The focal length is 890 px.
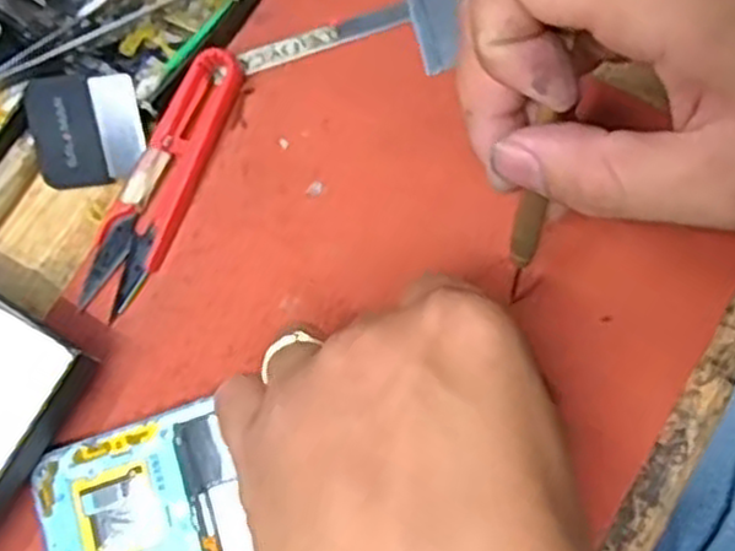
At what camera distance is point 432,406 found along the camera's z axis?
19.3 centimetres

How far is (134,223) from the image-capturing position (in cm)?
32.2

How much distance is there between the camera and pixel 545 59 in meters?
0.213

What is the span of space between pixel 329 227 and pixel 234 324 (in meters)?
0.047

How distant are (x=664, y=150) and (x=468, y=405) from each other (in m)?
0.086

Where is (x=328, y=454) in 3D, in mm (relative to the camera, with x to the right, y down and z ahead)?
(-8, 39, 195)

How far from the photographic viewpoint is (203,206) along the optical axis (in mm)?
323

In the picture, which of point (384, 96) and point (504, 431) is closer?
point (504, 431)

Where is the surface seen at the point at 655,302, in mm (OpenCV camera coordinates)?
(95, 9, 287)

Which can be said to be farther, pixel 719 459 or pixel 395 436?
pixel 719 459

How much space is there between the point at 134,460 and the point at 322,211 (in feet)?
0.341

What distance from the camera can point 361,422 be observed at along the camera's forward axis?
196 mm

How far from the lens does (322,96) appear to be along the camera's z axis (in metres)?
0.327

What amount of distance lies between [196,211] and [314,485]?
0.504 feet

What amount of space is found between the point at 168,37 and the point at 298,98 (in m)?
0.057

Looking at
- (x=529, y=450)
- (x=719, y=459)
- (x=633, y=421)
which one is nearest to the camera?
(x=529, y=450)

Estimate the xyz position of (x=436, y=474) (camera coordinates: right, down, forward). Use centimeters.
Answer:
(1.4, 4.1, 18.3)

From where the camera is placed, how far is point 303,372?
0.214 m

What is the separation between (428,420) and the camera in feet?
0.626

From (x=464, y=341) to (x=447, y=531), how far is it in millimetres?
45

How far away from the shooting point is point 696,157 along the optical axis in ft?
0.704

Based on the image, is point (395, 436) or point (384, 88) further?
point (384, 88)

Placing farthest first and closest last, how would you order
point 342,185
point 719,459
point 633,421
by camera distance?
point 719,459 → point 342,185 → point 633,421
